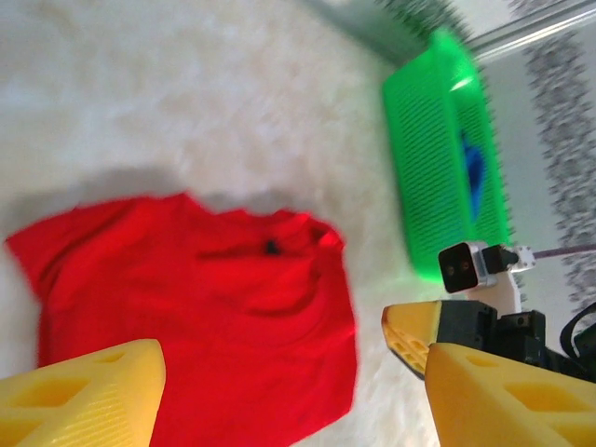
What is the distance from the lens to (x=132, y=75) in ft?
0.78

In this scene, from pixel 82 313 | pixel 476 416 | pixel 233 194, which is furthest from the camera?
pixel 233 194

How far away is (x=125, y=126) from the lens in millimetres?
229

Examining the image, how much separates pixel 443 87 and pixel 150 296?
0.42 meters

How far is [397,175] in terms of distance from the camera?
0.52 metres

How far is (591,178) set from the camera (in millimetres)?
570

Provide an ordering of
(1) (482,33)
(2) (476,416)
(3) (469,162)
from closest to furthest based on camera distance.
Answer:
(2) (476,416) < (3) (469,162) < (1) (482,33)

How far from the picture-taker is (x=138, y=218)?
195 mm

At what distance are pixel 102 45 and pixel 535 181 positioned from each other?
66.3 cm

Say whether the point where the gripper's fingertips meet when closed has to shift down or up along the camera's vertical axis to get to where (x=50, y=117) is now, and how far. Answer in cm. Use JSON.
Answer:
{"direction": "up", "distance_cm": 9.3}

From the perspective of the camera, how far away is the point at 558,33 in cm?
58.5

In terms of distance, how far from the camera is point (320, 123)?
402 millimetres

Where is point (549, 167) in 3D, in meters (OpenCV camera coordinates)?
(0.430, -0.099, 0.604)

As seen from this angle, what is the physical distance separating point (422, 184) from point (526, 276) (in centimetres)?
31.0

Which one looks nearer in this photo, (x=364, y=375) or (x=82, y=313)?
(x=82, y=313)

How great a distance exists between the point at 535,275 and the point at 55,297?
701mm

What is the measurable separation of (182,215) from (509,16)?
64.2 cm

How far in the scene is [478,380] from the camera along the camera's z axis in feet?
0.23

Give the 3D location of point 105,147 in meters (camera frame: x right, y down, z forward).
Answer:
(-0.111, -0.047, 0.217)

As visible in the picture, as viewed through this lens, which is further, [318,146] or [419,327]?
[318,146]

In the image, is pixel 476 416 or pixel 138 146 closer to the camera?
pixel 476 416

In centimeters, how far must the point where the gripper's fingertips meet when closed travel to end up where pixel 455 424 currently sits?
3.9

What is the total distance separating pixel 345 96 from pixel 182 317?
35.2cm

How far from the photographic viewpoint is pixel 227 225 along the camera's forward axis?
0.24 m

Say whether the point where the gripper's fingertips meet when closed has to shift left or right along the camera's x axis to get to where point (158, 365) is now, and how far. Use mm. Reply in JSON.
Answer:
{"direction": "left", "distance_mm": 35}

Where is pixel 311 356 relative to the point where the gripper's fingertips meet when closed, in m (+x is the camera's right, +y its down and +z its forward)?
(0.014, 0.065, 0.185)

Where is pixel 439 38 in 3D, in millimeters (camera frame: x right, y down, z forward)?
(190, -242, 467)
